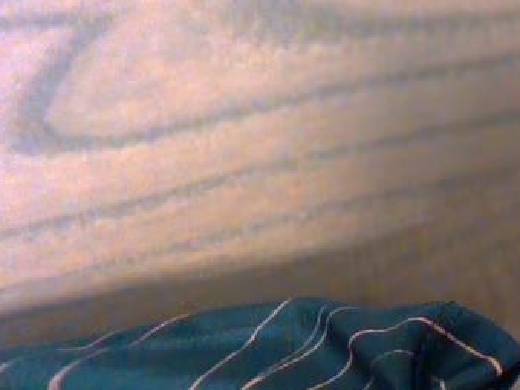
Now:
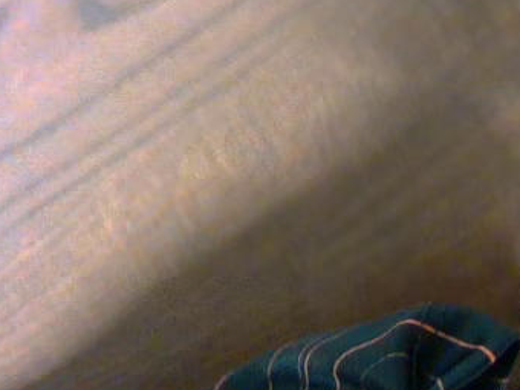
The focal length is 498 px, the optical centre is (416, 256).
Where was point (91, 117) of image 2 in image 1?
out of view
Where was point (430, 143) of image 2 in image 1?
out of view
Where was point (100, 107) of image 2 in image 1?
[2, 249]
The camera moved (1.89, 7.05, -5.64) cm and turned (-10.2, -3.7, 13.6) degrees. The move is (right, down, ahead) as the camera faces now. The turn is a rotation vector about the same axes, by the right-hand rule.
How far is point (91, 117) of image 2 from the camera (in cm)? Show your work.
In image 1: out of view, so can't triangulate
Estimated depth ≈ 23.7 cm
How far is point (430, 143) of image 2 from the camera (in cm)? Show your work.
In image 1: out of view, so can't triangulate
Estimated depth ≈ 20.2 cm
